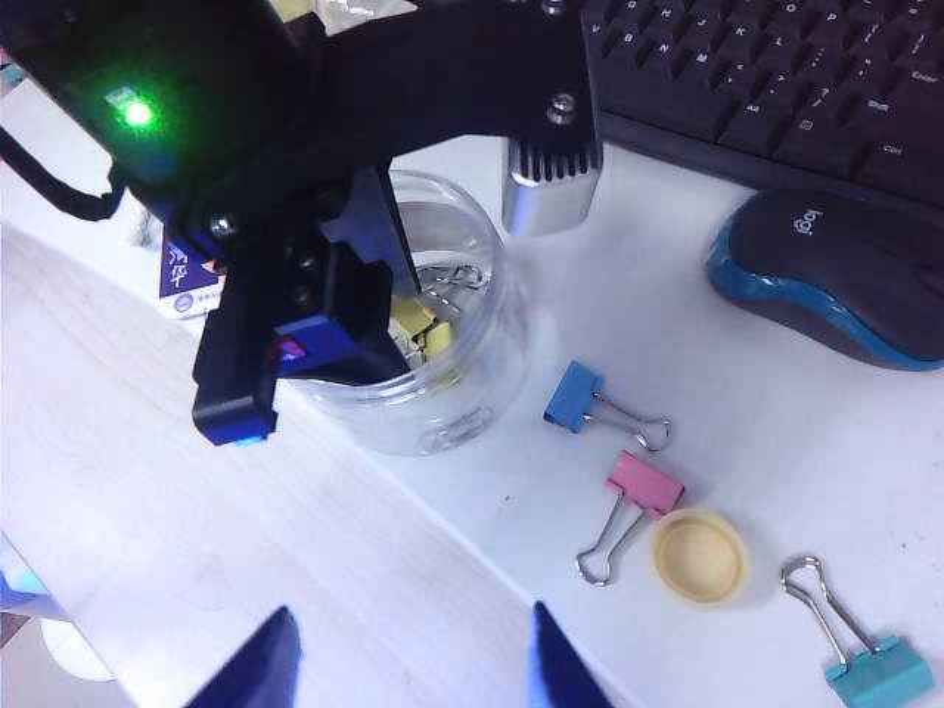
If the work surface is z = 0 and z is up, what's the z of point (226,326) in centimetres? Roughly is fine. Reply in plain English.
Its height is 13 centimetres.
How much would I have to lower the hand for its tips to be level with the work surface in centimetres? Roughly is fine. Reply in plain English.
The tips are 16 centimetres up.
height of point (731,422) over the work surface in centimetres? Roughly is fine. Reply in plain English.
Its height is 0 centimetres.
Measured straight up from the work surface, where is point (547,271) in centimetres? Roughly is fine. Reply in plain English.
Its height is 0 centimetres.
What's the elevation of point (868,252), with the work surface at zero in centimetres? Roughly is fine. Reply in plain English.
Its height is 3 centimetres.
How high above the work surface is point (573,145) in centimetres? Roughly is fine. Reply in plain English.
It's 14 centimetres up.
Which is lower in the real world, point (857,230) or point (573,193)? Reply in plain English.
Point (857,230) is lower.
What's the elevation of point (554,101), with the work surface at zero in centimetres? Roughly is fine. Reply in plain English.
Its height is 15 centimetres.
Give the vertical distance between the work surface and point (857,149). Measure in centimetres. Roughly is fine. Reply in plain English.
It's 2 centimetres up.
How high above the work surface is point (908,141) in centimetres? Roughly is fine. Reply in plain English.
It's 2 centimetres up.
